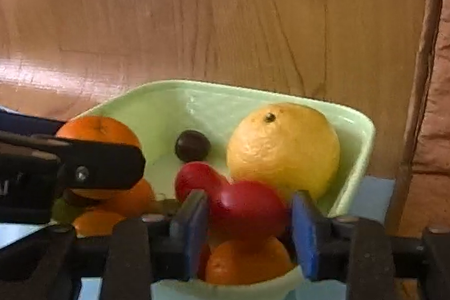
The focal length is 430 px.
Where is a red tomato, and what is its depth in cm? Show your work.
Location: (246, 211)
Endpoints: (249, 181), (249, 238)
Span in the image = 238 - 181 = 57 px
Real span ≈ 1.9 cm
Depth = focal length · real span / span in the image = 430 · 1.9 / 57 = 14.3 cm
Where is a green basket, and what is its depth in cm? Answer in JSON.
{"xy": [158, 110], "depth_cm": 30.7}
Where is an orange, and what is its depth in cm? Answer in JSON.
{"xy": [236, 262], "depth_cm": 13.5}
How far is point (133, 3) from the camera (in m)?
0.341
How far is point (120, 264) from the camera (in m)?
0.073
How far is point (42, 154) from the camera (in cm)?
10.7
